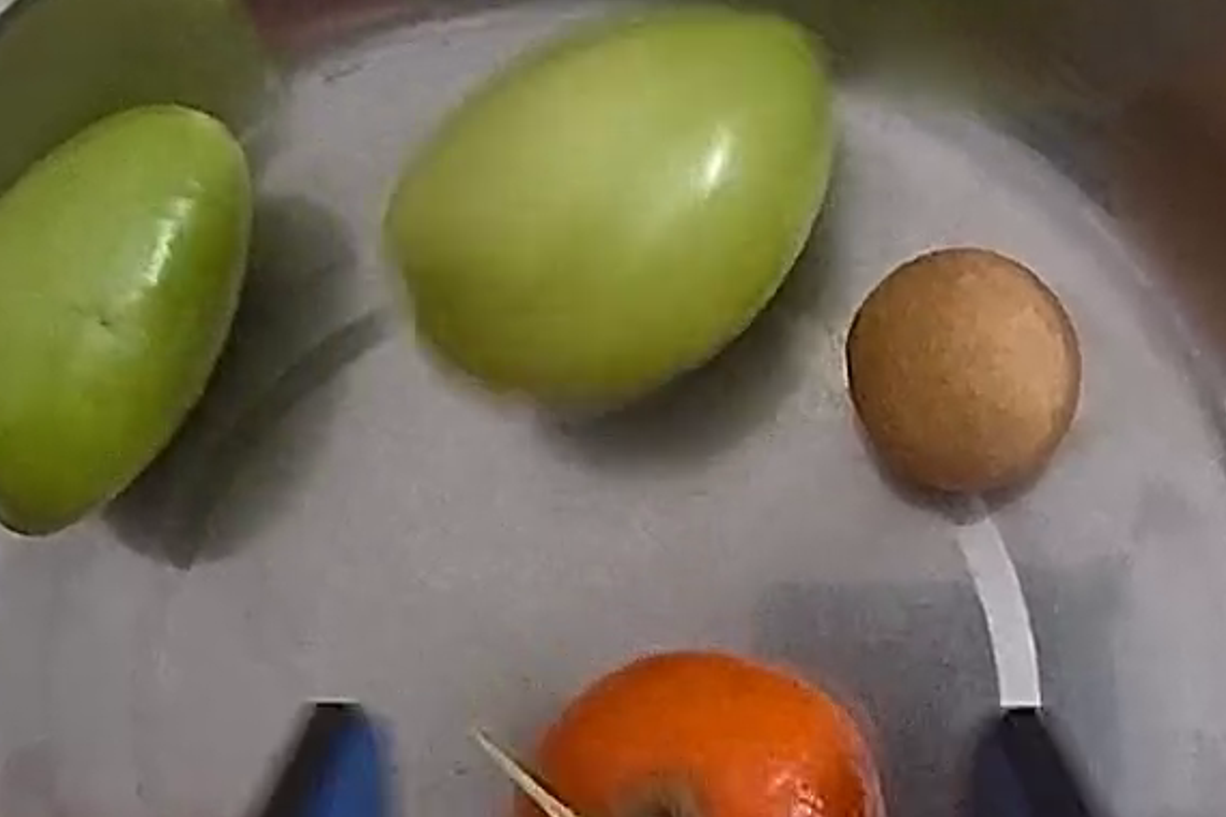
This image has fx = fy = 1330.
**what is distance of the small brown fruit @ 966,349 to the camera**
about 13 centimetres

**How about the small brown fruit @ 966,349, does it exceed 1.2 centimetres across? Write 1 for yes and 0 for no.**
1

